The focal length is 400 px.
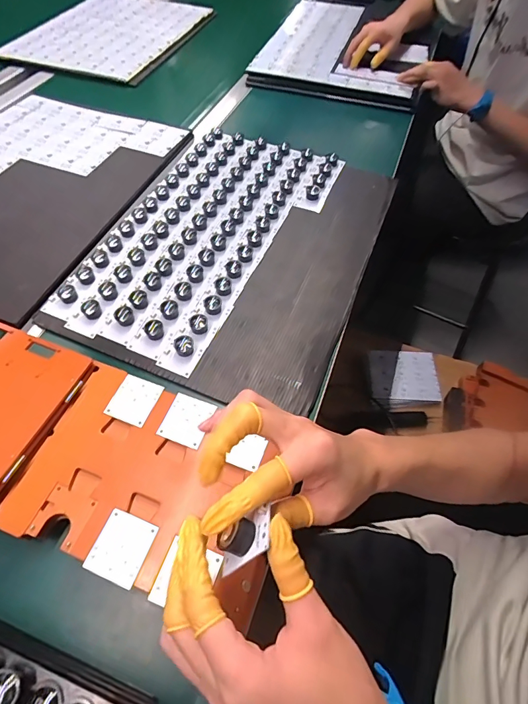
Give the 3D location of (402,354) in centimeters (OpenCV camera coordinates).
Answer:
(37.4, 0.6, 108.3)

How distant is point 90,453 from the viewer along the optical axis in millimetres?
378

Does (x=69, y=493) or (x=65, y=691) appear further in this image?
(x=69, y=493)

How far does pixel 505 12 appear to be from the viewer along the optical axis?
2.597 ft

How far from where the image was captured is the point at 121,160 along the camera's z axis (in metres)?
0.66

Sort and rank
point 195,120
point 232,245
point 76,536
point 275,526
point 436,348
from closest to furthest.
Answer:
1. point 275,526
2. point 76,536
3. point 232,245
4. point 195,120
5. point 436,348

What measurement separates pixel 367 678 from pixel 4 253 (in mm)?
700

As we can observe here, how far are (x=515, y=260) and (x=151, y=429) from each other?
5.154ft

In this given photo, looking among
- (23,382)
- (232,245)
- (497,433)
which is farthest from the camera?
(232,245)

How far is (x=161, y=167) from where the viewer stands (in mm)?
647

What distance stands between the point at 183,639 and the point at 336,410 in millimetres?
808

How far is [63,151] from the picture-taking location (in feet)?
2.19

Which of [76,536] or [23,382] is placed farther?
[23,382]

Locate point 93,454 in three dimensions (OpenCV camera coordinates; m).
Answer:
(-0.161, 0.097, 0.378)

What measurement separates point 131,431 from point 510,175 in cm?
98.7

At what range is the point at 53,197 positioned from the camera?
613mm

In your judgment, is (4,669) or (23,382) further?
(23,382)

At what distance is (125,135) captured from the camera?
69.6cm

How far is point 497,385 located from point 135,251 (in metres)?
0.89

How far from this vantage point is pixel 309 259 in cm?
56.9

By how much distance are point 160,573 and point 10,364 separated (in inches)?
9.94

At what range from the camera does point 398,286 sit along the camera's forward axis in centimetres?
156.2

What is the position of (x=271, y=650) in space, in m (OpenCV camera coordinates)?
(0.004, 0.159, 0.222)
